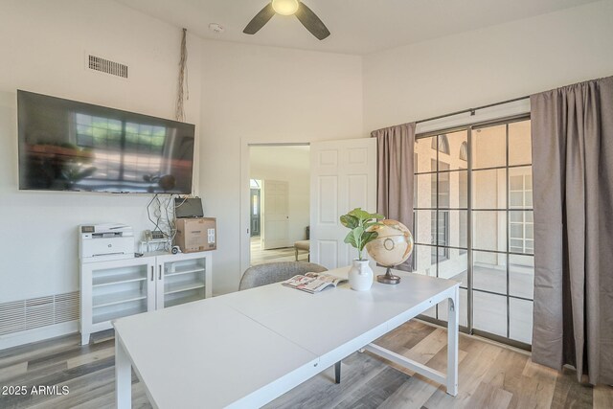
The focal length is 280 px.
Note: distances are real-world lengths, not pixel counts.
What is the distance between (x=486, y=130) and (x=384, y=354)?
2400 mm

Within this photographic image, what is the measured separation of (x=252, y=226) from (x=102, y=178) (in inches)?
262

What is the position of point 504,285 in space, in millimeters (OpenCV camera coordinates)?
(1984, 817, 2816)

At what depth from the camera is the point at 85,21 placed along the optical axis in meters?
2.73

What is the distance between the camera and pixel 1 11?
2.34m

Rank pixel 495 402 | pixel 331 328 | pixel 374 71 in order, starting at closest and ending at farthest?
pixel 331 328
pixel 495 402
pixel 374 71

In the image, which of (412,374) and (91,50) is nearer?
(412,374)

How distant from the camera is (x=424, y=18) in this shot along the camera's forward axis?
269 centimetres

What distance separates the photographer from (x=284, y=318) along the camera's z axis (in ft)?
4.02

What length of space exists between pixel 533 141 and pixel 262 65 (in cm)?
303

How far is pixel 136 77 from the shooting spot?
3.06 metres

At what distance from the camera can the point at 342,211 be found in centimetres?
336

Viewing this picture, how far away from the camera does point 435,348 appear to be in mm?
2455

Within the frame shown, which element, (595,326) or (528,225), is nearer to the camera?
(595,326)

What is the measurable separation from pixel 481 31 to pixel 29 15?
4107 mm

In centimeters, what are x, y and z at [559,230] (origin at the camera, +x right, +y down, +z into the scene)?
(191, 20, 212)

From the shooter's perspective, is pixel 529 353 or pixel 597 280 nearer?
pixel 597 280

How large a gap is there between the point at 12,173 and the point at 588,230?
15.0ft

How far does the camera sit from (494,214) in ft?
9.56

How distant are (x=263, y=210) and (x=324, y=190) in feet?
15.0

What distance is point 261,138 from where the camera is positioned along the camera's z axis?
3605mm

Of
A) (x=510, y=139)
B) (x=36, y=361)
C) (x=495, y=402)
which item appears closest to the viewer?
(x=495, y=402)

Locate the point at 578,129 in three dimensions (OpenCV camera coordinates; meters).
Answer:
(1.97, -0.54, 2.03)
